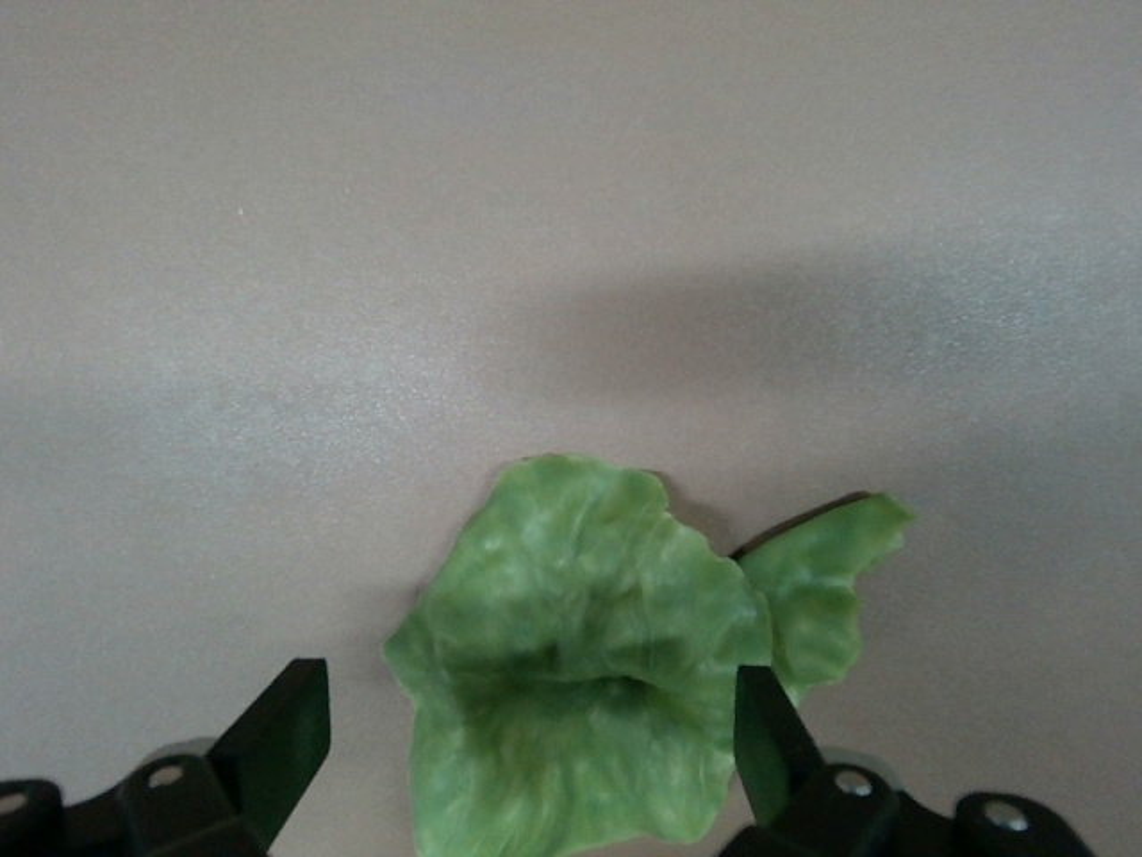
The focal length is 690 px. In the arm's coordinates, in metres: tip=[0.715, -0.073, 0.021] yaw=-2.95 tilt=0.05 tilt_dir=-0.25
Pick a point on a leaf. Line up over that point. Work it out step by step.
Leaf: at (589, 679)
Going straight down, the gripper lands at: (536, 682)
Error right in the picture: about 0.013 m
Error up in the picture: about 0.000 m
Picture right, in the arm's axes = (cos(yaw), sin(yaw)) = (cos(-2.95), sin(-2.95)) = (-0.982, -0.190)
Picture up, in the arm's axes = (-sin(yaw), cos(yaw)) = (0.190, -0.982)
Move = error right * picture right + error up * picture up = 0.013 * (-0.982, -0.190) + 0.000 * (0.190, -0.982) = (-0.013, -0.002) m
New position = tip + move = (0.715, -0.073) + (-0.013, -0.002) = (0.702, -0.075) m
Distance to move = sqrt((-0.013)^2 + (-0.002)^2) = 0.013 m
Lined up before the move (within 0.02 m)? 0.013 < 0.02, so yes
